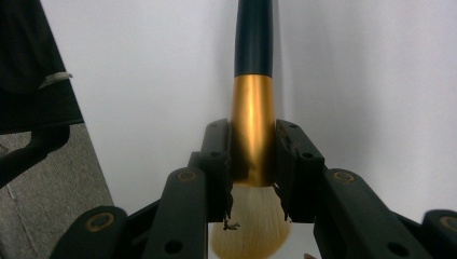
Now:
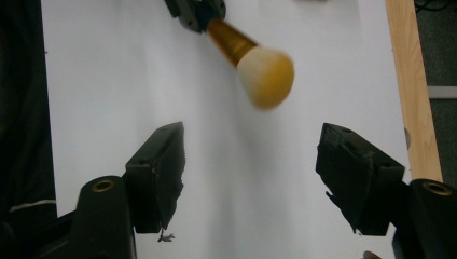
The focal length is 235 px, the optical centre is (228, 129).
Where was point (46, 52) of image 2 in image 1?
out of view
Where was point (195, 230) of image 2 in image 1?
[315, 63]
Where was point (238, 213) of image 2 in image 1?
[411, 25]
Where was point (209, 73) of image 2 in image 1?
out of view
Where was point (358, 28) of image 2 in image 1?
out of view
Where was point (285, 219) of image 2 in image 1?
out of view
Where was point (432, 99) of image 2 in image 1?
out of view
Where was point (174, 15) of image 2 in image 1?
moved
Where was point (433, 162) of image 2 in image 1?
out of view
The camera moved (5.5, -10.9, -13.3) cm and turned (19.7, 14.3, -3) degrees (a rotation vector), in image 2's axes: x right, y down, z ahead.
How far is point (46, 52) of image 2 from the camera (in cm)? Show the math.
Same point in image 1: out of view, so can't triangulate
Depth ≈ 25.8 cm
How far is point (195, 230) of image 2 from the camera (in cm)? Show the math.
Same point in image 1: (315, 63)
Lens distortion: small
With the camera's turn undone = (315, 63) rotated by (-19.7, -14.3, 3) degrees = (252, 150)
Disparity in y = 150 - 230 = -80 px
Pixels from centre = 150 - 129 = 21 px
Depth = (focal length · move down - pixels from centre · move ahead) / disparity = (235 · (-10.9) - 21 · (-13.3)) / (-80) = (-2561.5 - (-279.3)) / (-80) = -2282.2 / (-80) = 28.5 cm
